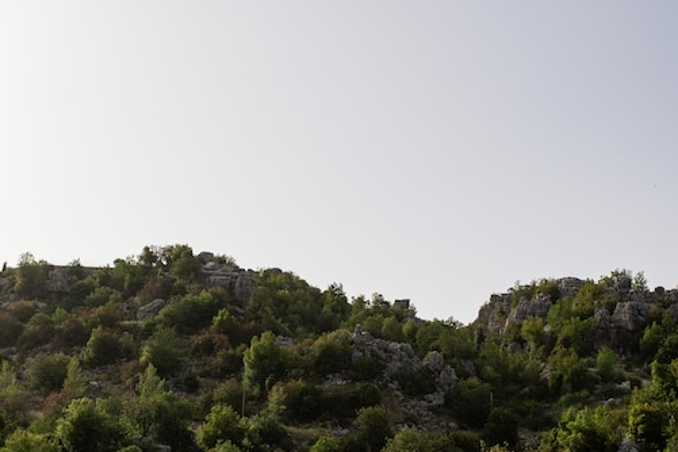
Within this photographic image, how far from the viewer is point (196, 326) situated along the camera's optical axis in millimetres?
78743

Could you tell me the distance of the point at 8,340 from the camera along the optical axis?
76086 millimetres

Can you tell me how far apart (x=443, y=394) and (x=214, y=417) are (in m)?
25.5

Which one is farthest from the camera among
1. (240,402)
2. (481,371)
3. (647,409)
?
(481,371)

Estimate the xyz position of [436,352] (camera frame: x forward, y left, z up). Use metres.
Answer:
(73.63, -10.19, -13.27)

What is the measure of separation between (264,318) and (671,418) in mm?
44387

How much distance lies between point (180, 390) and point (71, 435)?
770 inches

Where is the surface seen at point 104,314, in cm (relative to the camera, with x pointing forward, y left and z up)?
(7832, 2620, -995)

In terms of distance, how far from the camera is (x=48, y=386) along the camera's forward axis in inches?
2562

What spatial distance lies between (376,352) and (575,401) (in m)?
20.4

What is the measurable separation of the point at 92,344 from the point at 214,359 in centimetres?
1233

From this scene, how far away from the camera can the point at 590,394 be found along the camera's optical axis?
236ft

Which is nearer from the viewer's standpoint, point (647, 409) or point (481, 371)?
point (647, 409)

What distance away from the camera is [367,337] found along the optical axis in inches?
2927

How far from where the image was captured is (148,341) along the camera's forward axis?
7241 centimetres

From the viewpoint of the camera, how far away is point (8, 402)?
189 ft

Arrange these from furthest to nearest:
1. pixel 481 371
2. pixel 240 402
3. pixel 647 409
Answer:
pixel 481 371, pixel 240 402, pixel 647 409

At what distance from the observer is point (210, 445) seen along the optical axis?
50808 millimetres

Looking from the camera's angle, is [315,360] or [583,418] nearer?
[583,418]

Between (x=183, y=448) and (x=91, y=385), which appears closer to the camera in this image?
(x=183, y=448)

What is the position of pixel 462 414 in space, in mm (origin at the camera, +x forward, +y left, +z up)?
(64953, -11345, -17420)

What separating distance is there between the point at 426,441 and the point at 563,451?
9622 mm

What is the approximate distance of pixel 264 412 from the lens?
58.0 m
